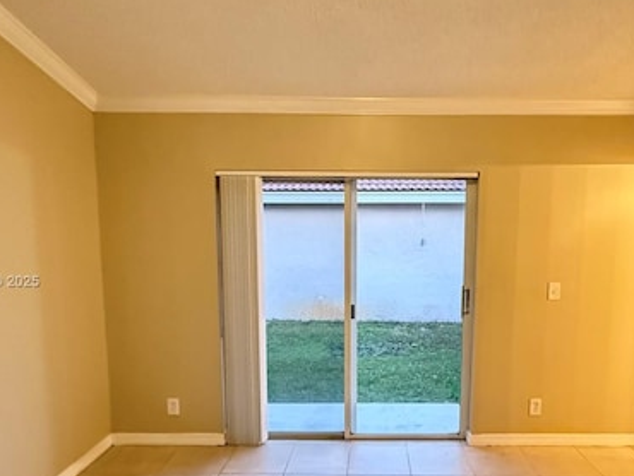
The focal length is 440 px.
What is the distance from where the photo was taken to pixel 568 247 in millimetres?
2777

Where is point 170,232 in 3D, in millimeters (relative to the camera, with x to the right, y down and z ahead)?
(-937, -13, 3076)

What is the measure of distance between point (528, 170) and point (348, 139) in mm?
1194

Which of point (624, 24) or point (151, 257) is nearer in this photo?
point (624, 24)

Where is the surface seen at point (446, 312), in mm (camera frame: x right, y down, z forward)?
(928, 540, 3006)

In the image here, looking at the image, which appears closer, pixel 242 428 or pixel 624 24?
pixel 624 24

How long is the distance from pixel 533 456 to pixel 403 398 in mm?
992

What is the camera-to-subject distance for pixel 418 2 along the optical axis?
2.05 m

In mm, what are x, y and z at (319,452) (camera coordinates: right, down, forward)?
(29, 1453, 2848)

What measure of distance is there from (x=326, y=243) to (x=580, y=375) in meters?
1.97

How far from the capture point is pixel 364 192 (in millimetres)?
3041

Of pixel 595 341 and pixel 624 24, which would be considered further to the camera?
pixel 595 341

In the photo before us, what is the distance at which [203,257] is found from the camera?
305 cm

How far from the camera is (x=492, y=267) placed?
2.84 m

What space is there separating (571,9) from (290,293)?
2.29 metres

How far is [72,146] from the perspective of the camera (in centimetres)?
289

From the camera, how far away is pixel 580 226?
2769 millimetres

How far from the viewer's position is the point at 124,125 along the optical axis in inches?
122

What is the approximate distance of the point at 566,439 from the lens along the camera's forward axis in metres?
2.77

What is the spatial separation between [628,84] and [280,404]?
3.18 meters

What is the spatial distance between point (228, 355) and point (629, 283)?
2757mm
